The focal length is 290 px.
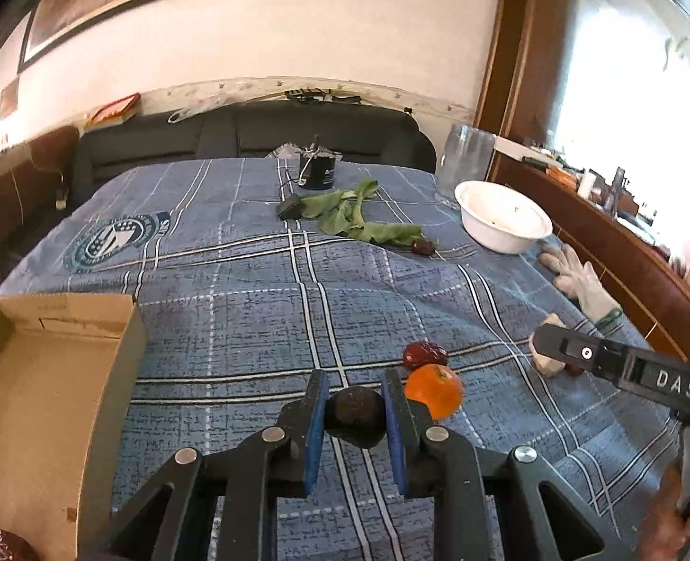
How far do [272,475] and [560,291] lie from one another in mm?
352

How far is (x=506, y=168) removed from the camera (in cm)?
93.7

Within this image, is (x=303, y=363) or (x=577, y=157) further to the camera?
(x=577, y=157)

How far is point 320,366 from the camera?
0.18 meters

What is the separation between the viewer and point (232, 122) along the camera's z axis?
104.2 cm

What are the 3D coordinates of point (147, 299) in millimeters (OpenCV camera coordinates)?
(-158, 12, 194)

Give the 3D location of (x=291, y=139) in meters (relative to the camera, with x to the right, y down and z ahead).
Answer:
(-0.227, -0.595, 1.113)

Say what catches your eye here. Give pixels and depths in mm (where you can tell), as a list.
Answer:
- cardboard box (49, 386)
- dark round fruit (355, 412): 93 mm

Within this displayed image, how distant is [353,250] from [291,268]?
0.06m

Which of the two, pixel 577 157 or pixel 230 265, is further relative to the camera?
pixel 577 157

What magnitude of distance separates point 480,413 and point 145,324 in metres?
0.25

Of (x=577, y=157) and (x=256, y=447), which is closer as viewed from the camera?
(x=256, y=447)

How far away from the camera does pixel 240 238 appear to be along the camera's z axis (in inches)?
11.18

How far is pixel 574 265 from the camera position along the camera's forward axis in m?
0.33

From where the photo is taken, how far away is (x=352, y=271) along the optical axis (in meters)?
0.27

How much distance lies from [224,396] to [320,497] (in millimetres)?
80

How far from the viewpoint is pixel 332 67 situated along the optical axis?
3.756ft

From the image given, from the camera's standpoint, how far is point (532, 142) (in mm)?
853
